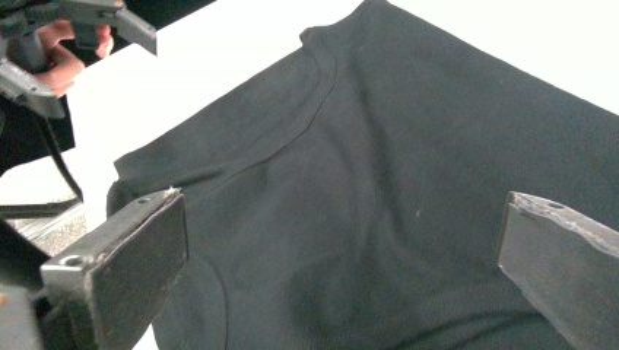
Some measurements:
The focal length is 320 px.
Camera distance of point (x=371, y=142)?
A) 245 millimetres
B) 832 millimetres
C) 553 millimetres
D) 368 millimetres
A) 245 millimetres
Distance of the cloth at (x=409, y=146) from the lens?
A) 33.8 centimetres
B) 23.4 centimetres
B) 23.4 centimetres
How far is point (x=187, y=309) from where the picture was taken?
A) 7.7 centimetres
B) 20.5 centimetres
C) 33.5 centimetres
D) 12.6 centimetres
B) 20.5 centimetres
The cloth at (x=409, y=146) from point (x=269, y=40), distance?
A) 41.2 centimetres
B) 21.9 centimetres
B) 21.9 centimetres
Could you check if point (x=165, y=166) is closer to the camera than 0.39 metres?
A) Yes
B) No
A) Yes
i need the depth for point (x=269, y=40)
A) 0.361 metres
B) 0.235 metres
A) 0.361 metres
